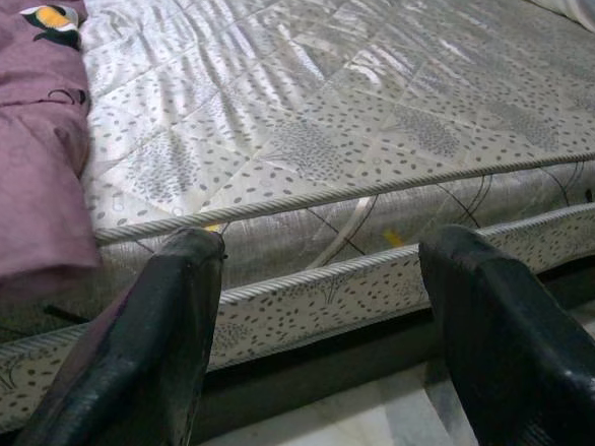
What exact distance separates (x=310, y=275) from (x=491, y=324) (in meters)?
0.324

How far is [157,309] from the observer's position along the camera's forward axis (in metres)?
0.063

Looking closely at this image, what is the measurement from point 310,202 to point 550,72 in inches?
21.30

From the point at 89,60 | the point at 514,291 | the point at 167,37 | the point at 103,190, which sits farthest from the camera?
the point at 167,37

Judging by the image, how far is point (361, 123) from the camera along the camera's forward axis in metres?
0.480

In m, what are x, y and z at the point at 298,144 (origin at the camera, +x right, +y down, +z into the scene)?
(0.001, -0.082, 0.433)

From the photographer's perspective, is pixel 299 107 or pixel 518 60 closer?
pixel 299 107

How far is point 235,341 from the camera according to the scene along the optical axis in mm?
426

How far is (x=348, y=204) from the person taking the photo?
1.266 feet

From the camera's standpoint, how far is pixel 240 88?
0.501 meters

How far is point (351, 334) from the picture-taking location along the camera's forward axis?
528 millimetres

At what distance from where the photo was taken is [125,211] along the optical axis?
33.6cm

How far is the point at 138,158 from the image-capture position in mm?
384

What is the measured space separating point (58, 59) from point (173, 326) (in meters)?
0.496

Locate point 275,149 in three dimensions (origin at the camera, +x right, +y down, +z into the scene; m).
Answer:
(-0.022, -0.075, 0.423)

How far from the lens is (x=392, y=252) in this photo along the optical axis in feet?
1.379

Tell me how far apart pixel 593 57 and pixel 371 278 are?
0.664 m

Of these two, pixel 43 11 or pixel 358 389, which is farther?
pixel 358 389

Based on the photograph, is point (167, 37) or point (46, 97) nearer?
point (46, 97)

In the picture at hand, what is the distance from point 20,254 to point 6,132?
10.9 cm

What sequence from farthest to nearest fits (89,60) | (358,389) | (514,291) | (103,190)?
(358,389) → (89,60) → (103,190) → (514,291)

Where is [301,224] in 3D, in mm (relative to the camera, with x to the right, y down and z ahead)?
(3, 1, 369)

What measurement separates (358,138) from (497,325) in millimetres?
407
